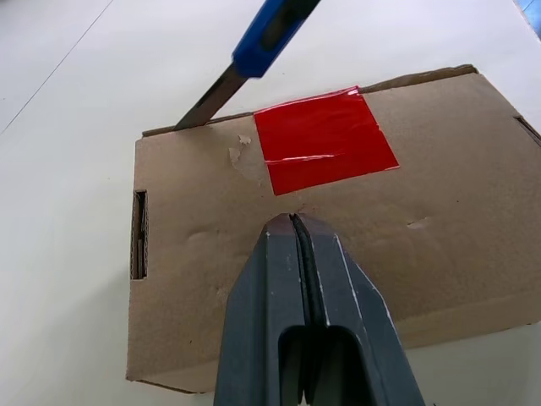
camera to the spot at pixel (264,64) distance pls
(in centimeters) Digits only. 12.4
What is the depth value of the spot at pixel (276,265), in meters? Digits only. 0.066
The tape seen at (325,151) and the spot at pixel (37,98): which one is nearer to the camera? tape seen at (325,151)
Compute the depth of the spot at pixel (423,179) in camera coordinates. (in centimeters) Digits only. 10.9
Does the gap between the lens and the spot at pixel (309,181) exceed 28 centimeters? no
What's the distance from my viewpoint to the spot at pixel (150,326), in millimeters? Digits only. 92
